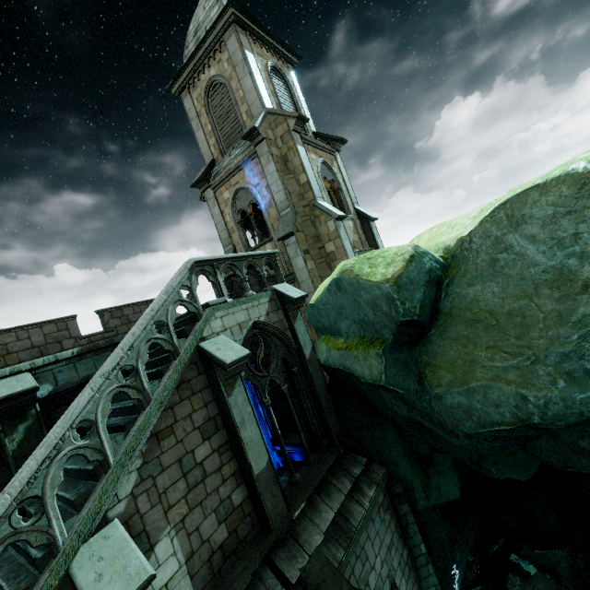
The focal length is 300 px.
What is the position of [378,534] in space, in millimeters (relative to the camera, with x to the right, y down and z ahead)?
(2377, 6817, 8406)

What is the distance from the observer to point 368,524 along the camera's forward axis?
819 centimetres

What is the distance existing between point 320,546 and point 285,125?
15008 millimetres

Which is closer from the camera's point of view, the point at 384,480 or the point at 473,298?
the point at 473,298

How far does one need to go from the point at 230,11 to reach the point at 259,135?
627cm

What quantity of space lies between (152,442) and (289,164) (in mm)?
12135

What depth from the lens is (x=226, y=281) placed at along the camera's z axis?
38.3 ft

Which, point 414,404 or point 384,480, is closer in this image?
point 414,404

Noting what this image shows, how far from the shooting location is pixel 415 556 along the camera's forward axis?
9281 millimetres

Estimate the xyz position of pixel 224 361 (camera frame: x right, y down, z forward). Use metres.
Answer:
(-1.52, 1.44, 6.34)

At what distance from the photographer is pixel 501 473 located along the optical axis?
5.53 m

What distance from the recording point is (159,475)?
5.56 meters

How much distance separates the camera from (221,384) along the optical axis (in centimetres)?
664

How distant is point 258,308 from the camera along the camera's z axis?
339 inches

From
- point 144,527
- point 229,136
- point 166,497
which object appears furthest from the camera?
point 229,136

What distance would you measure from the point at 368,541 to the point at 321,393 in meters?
3.98

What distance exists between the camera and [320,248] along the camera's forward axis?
13320 mm

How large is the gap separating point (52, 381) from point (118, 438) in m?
2.66

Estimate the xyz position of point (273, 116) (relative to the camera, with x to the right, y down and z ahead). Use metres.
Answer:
(-1.00, -8.22, 13.59)

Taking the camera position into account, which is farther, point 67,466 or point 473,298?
point 67,466

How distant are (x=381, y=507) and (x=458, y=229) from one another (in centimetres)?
846

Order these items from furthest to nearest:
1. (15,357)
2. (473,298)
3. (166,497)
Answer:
(15,357) → (166,497) → (473,298)

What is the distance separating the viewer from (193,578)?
548 cm
